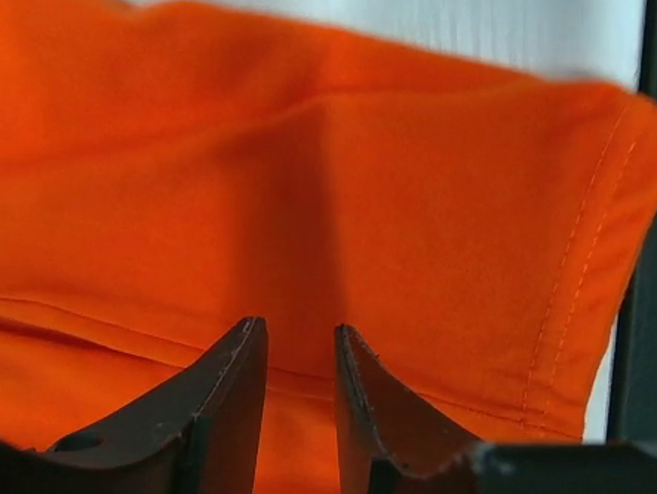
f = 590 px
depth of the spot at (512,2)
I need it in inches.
6.0 in
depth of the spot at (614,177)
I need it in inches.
6.3 in
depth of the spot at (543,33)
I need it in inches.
6.1 in
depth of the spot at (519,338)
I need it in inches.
6.7 in
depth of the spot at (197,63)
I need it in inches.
5.9 in
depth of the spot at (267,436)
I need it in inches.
6.9 in
